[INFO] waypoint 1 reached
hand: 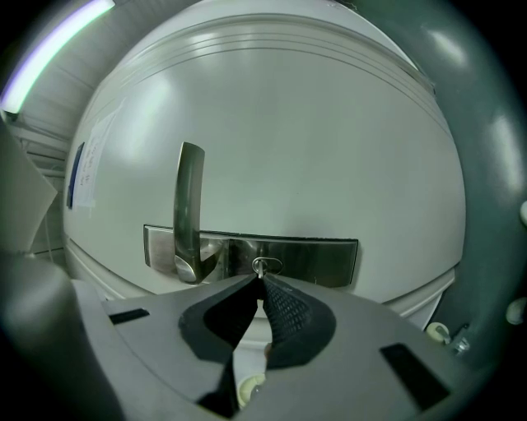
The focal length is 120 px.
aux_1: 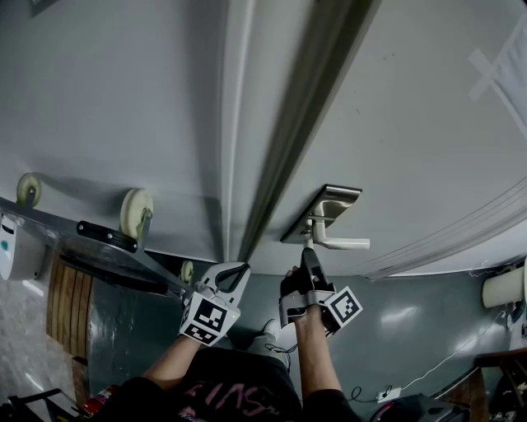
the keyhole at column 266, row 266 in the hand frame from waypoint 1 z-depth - 14.6 centimetres
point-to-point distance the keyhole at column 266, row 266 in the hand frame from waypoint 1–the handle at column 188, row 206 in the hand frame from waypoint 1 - 11.0 centimetres
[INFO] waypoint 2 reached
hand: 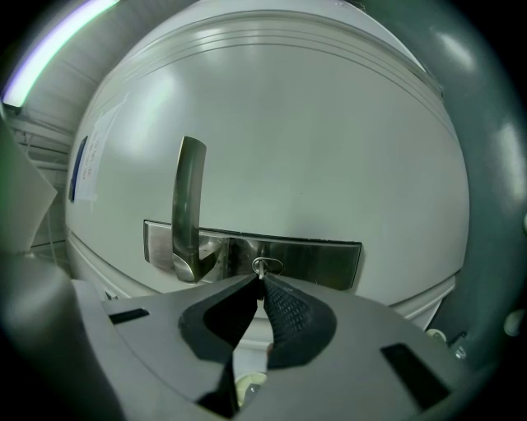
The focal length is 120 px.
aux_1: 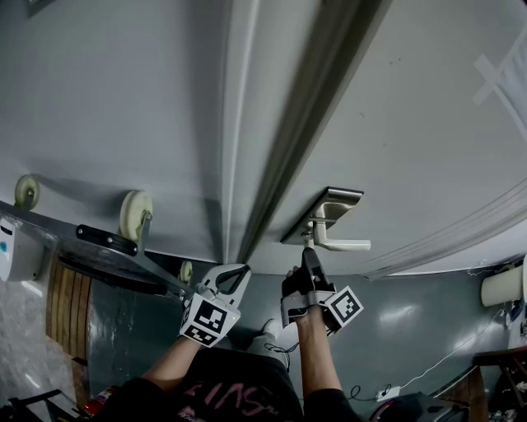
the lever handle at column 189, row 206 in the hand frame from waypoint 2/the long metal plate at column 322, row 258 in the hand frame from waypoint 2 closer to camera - The lever handle
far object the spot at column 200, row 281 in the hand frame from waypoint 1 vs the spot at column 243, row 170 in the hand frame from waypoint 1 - The spot at column 243, row 170 in the hand frame from waypoint 1
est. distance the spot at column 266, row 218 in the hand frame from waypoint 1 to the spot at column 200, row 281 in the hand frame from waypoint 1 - 10.3 centimetres
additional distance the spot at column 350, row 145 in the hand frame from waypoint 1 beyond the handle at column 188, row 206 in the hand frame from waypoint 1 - 6.1 centimetres
